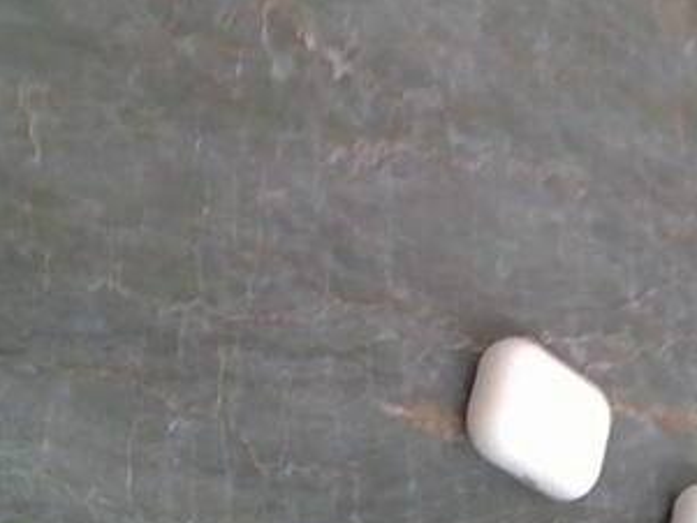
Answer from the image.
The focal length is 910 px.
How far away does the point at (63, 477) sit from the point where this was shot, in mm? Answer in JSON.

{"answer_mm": 227}

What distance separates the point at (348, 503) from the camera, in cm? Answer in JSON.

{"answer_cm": 27.5}

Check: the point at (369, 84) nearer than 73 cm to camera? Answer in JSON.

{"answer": true}

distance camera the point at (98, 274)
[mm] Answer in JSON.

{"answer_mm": 244}

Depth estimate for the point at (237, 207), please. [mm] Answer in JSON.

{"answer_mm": 275}

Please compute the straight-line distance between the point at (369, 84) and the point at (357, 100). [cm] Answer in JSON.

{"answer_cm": 0.9}

